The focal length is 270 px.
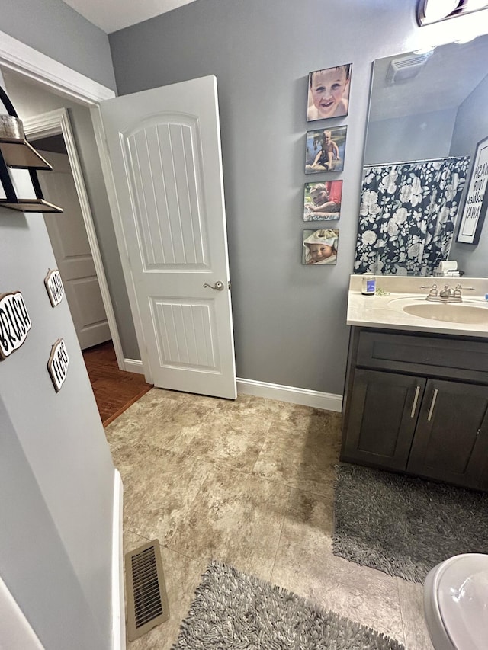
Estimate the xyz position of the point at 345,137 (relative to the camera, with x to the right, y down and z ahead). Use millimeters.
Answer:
(543, -1008, 1431)

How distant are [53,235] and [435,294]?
331 cm

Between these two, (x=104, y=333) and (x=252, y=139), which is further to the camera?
(x=104, y=333)

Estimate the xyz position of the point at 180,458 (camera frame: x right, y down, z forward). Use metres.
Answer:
(-0.39, 0.82, 1.64)

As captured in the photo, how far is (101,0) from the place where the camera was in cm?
140

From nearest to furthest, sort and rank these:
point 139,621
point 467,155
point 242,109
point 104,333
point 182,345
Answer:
1. point 139,621
2. point 467,155
3. point 242,109
4. point 182,345
5. point 104,333

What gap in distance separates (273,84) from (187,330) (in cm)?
160

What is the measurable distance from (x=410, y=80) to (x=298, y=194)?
0.70 metres

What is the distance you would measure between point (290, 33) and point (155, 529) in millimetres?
2557

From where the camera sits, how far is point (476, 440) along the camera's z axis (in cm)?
118

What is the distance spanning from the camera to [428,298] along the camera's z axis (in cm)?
145

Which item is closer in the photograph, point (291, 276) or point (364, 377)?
point (364, 377)

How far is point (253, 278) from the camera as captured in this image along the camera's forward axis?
1.87 metres

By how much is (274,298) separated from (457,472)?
1.34 metres

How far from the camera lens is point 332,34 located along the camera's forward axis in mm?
1325

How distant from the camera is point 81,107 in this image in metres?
1.84

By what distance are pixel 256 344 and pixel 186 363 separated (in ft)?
1.96

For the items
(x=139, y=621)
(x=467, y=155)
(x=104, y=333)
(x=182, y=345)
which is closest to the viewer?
(x=139, y=621)

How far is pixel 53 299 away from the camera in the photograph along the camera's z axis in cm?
88

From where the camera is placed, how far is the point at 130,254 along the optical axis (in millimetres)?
1961

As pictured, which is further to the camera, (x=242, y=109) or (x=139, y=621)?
(x=242, y=109)

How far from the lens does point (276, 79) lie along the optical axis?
146 centimetres

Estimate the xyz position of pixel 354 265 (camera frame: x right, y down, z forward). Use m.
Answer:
(0.67, -0.36, 1.62)
